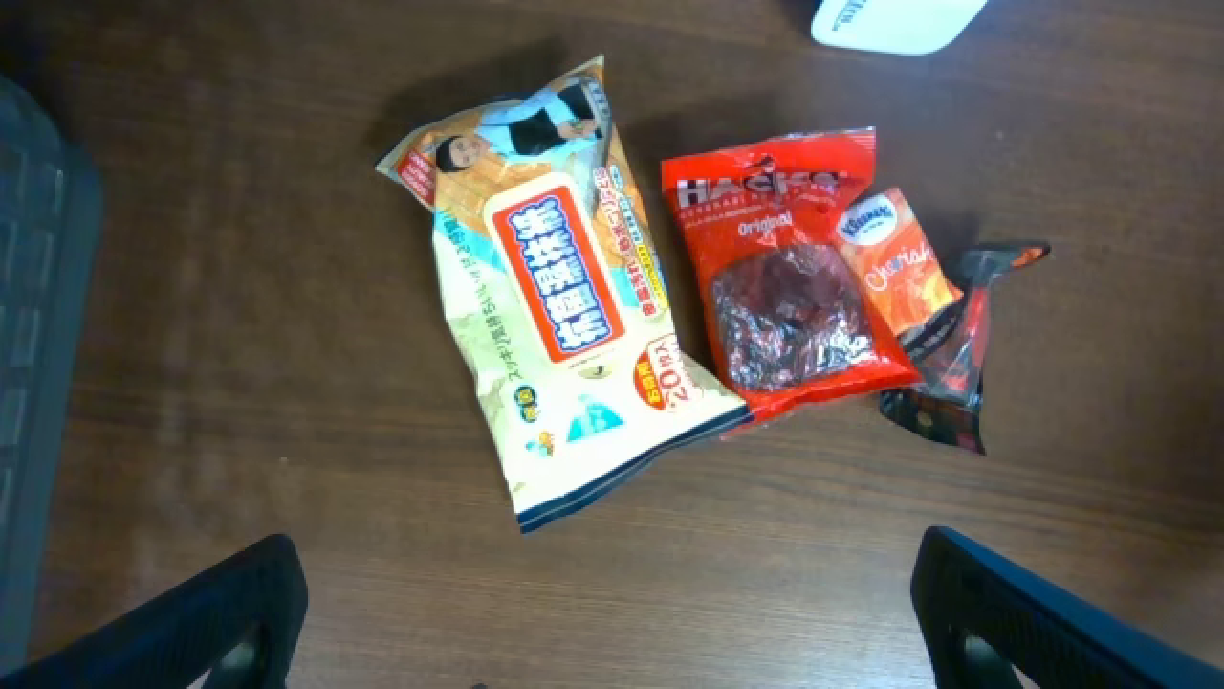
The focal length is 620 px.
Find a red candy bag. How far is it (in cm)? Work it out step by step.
Pixel: (806, 345)
Edge pixels: (765, 142), (816, 400)
Size in pixels = sqrt((816 - 765)^2 + (400 - 142)^2) = 263 px
True size: about 14.1 cm
Depth = focal length * true size / size in pixels = 620 * 14.1 / 263 = 33.2 cm
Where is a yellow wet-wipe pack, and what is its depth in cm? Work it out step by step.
Pixel: (597, 395)
Edge pixels: (484, 105), (635, 472)
Size in pixels = sqrt((635 - 484)^2 + (472 - 105)^2) = 397 px
True size: about 20.4 cm
Depth = focal length * true size / size in pixels = 620 * 20.4 / 397 = 31.9 cm
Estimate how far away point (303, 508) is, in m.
0.335
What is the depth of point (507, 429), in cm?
32.8
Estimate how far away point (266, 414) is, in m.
0.337
